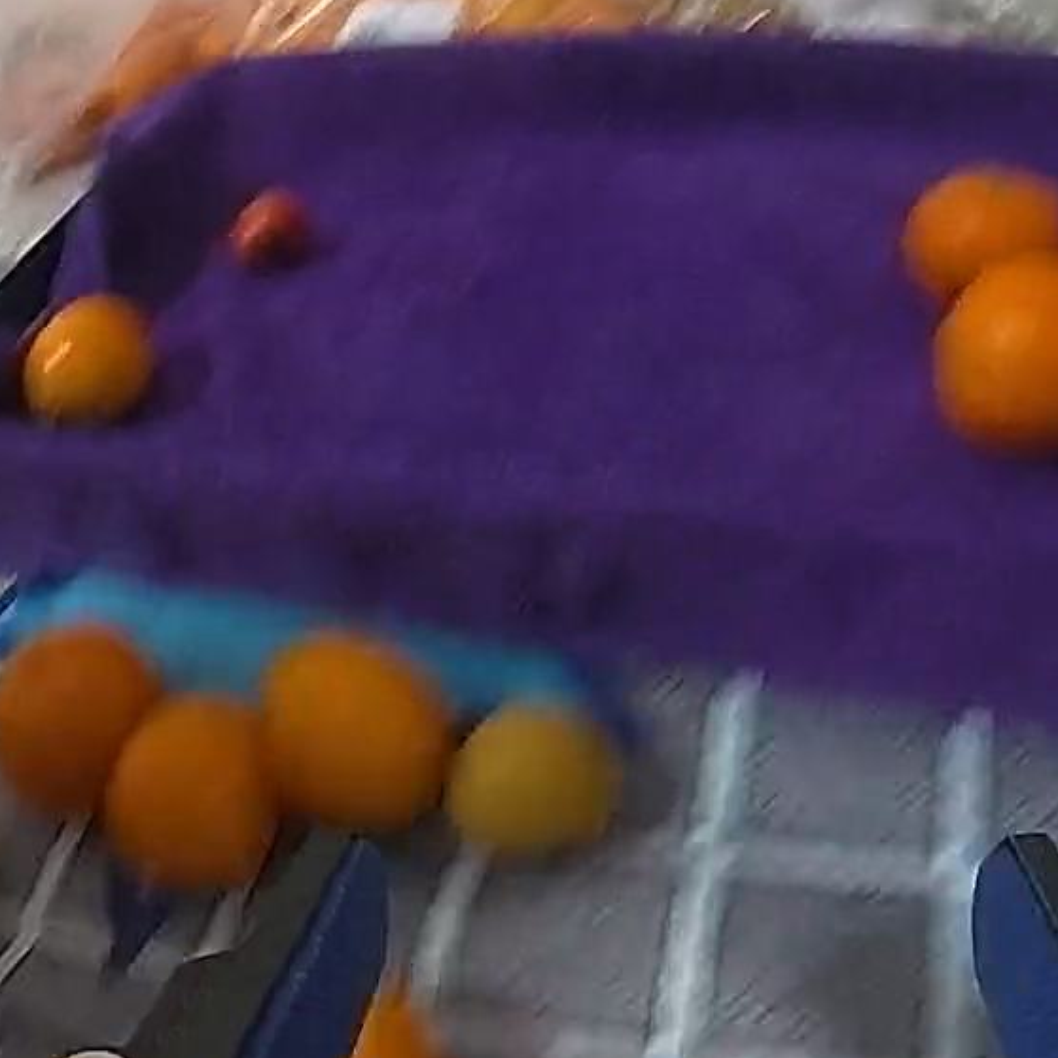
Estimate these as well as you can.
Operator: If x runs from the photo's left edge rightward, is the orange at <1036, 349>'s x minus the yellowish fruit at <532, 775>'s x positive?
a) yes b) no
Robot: a)
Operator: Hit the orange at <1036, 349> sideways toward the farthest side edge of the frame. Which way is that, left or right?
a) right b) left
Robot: b)
